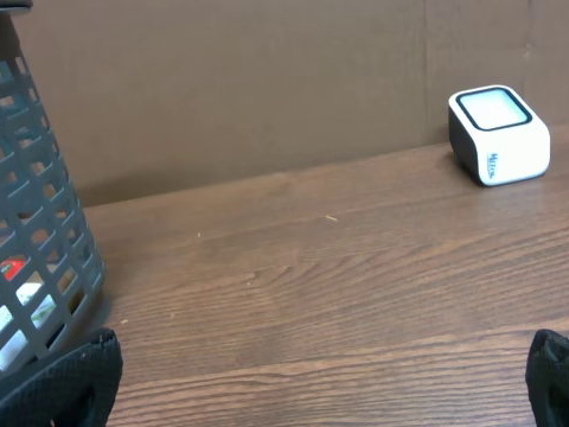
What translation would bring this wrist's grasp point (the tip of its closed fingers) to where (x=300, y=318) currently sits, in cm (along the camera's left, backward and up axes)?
(-0.7, -24.6, -5.9)

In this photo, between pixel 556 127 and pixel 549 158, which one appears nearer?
pixel 549 158

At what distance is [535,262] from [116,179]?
0.634m

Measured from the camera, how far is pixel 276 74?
0.577 meters

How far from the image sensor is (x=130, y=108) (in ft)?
2.040

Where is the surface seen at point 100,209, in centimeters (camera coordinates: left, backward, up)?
(30.5, -66.9, 0.7)

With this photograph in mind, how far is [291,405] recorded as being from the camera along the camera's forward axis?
0.887ft

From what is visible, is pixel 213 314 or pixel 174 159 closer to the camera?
pixel 213 314

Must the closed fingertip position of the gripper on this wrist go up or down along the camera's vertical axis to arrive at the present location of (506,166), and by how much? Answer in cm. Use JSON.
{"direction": "up", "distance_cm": 9.1}

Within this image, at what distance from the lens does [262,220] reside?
20.14 inches

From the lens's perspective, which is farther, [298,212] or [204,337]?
[298,212]

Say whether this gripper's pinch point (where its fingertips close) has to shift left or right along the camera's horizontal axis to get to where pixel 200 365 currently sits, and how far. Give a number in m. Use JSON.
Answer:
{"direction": "left", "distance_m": 0.076}

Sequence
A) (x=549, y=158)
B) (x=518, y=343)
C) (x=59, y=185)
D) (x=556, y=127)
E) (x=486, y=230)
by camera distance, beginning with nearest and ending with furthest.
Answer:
(x=518, y=343)
(x=59, y=185)
(x=486, y=230)
(x=549, y=158)
(x=556, y=127)

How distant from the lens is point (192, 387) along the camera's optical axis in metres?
0.304

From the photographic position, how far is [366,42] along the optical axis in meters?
0.543

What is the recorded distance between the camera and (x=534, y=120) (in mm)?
437

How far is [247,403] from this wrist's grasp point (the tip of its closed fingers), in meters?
0.214

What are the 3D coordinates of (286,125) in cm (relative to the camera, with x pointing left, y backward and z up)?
(-0.4, -61.4, 14.0)

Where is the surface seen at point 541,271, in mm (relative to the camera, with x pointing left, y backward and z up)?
(-227, -319, -51)

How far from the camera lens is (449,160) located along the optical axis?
53.9 centimetres

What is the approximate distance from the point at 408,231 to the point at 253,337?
0.660 ft

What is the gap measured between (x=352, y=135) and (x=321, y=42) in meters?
0.148

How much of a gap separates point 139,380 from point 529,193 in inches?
17.52

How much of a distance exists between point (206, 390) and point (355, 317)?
13.1cm

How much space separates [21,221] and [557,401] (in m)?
0.337

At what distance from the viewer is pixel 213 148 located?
64.4 centimetres

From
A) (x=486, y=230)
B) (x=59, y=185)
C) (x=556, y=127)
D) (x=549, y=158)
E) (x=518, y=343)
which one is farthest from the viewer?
(x=556, y=127)
